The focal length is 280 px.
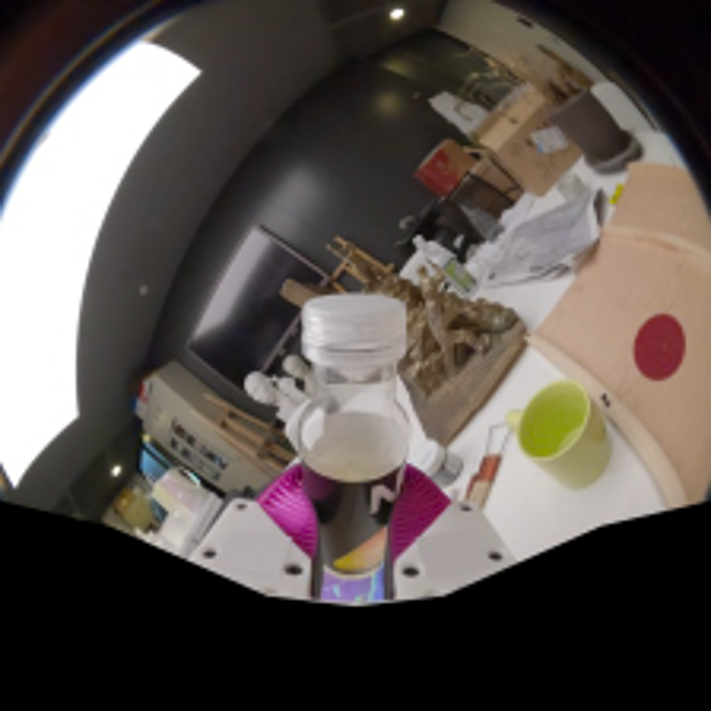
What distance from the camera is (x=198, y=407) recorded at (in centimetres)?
247.1

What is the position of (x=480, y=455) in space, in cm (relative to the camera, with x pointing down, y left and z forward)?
(14.7, -17.9, 35.4)

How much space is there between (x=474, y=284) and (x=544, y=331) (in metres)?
0.39

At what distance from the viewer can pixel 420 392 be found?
59.5 centimetres

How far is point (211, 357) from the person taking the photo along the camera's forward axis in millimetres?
2611

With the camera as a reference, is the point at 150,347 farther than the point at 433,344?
Yes

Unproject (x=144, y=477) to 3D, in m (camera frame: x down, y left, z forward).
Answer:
(2.283, 3.927, 3.523)

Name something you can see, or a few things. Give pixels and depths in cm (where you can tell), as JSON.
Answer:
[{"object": "small lime-green cup", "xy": [557, 426], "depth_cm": 22.6}, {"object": "dark red round disc", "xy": [661, 347]}, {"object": "handle", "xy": [490, 468], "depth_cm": 31.3}, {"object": "clear measuring jug", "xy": [357, 430]}, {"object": "round white table", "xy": [639, 490]}, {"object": "large dark panel", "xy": [303, 223], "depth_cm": 225.0}]

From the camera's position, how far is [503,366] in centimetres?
39.6

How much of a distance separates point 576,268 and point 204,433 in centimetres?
313.3

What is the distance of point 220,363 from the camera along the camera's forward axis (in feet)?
8.61

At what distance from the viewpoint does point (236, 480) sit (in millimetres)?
2742

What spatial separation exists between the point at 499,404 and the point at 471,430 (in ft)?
0.20

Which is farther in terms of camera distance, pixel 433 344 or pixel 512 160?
pixel 512 160

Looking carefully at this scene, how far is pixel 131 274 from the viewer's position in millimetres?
1685

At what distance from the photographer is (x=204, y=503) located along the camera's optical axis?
1.35m

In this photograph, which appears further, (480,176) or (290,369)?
(290,369)

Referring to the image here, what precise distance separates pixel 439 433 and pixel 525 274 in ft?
1.26
